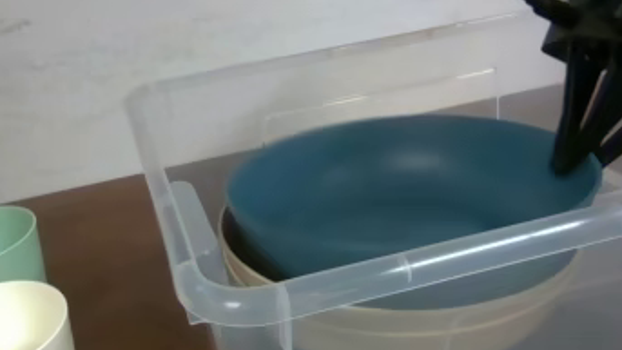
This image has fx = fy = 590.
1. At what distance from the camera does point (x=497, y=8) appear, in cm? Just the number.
69.1
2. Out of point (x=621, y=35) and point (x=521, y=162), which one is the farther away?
point (x=521, y=162)
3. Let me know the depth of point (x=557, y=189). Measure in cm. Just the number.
37.0
